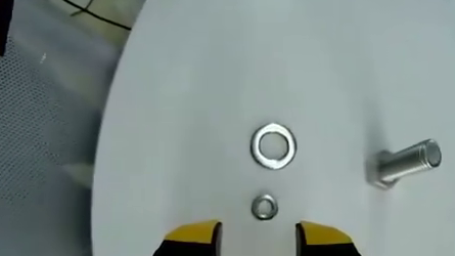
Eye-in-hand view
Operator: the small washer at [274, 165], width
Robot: 3.4 cm
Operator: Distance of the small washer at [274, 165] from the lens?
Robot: 15.8 cm
